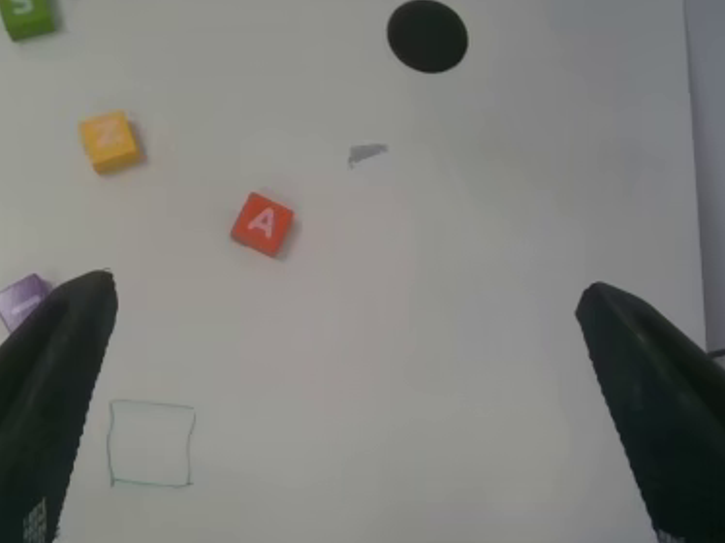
The width across the yellow block located at [105, 134] works out to 31 mm.
From the green square located at [24, 4] to the yellow block located at [105, 134] it is 104 mm.
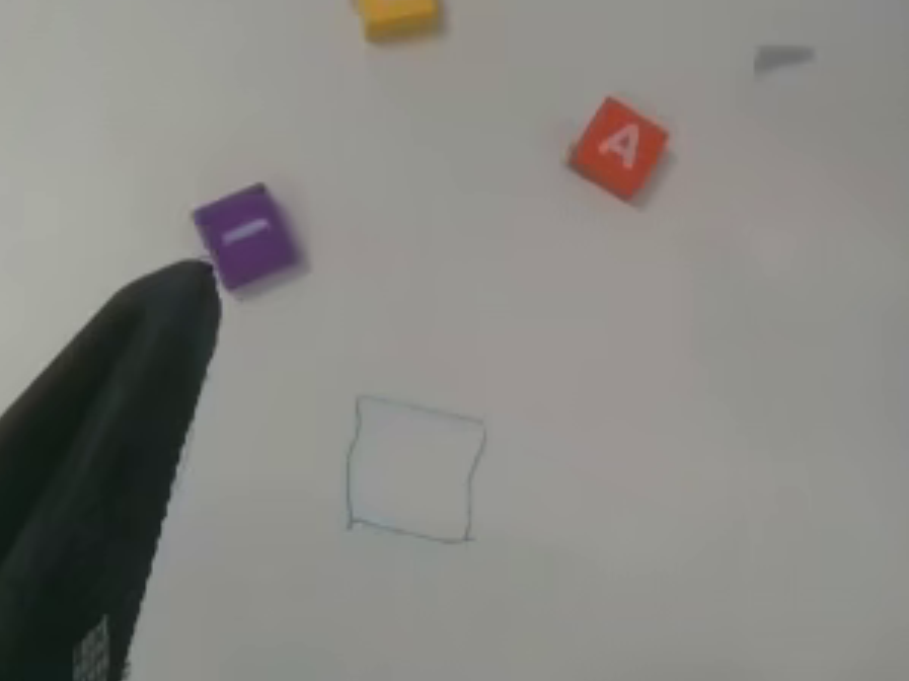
The width across the purple block located at [244, 226] works out to 29 mm.
